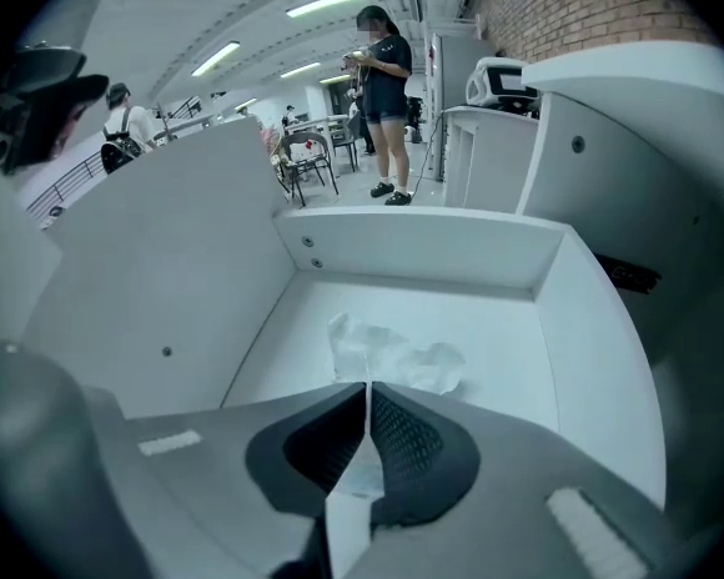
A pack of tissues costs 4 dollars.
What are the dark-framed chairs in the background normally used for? sitting on
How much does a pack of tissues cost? 4 dollars
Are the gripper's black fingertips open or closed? closed
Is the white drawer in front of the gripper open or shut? open
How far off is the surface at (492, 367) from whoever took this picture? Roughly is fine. 13 cm
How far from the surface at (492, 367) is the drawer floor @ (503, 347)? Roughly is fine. 2 cm
